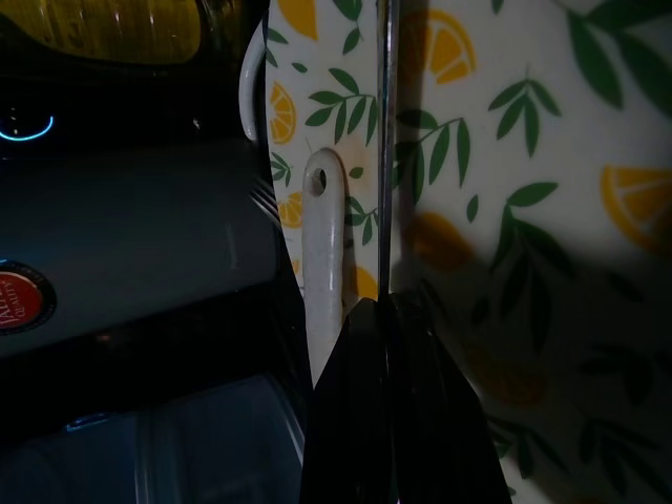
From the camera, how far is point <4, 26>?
It's 25.3 cm away.
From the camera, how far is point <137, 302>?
It's 28.8 cm away.
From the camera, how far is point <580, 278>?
It's 8.0 cm away.
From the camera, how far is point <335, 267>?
It's 13.8 cm away.
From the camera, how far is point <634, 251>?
It's 7.1 cm away.
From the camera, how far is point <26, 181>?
It's 22.9 cm away.
